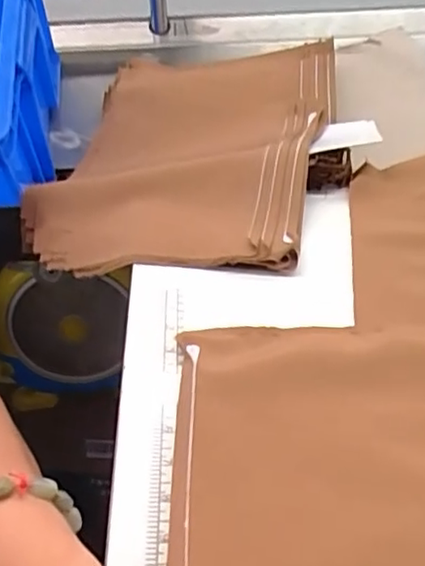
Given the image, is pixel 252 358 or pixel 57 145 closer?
pixel 252 358

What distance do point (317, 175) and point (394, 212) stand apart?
0.086 meters

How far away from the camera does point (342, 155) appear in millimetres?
622

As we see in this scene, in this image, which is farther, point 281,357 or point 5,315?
point 5,315

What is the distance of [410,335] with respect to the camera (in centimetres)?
44.3

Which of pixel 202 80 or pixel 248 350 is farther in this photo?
pixel 202 80

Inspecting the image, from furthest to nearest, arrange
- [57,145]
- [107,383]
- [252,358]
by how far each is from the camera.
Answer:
[107,383] → [57,145] → [252,358]

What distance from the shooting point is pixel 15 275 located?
0.829 m

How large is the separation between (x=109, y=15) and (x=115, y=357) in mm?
499

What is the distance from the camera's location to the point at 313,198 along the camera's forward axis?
2.020 feet

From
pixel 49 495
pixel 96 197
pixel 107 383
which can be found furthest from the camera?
pixel 107 383

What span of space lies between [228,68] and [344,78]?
166 millimetres

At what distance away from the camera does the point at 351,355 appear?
1.399 feet

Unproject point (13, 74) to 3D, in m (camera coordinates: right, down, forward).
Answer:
(-0.199, -0.207, 0.630)

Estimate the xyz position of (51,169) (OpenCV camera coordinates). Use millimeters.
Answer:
(-189, -132, 734)

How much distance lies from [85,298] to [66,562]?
616 mm

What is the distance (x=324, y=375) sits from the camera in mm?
412

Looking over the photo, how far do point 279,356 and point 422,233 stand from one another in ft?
0.684

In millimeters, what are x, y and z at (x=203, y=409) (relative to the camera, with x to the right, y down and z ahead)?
(-6, 80, 379)

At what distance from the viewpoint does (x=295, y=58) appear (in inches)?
33.28

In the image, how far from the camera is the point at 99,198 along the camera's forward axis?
61.2 cm

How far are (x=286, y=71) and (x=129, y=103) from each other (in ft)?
0.719

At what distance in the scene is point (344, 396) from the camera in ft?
1.295
